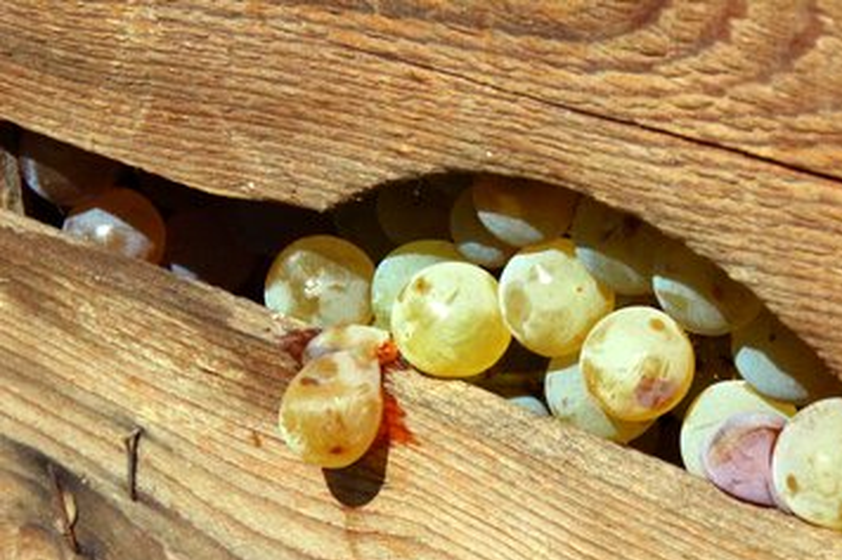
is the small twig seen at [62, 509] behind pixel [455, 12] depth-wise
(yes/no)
yes

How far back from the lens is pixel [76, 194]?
approx. 39.4cm

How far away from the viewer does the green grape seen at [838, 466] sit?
approx. 30.5cm

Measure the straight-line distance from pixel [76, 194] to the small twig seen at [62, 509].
approx. 4.7cm

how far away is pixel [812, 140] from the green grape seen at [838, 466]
approx. 3.9cm

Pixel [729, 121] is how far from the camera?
approx. 29.6cm

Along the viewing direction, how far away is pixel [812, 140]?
approx. 29.0cm

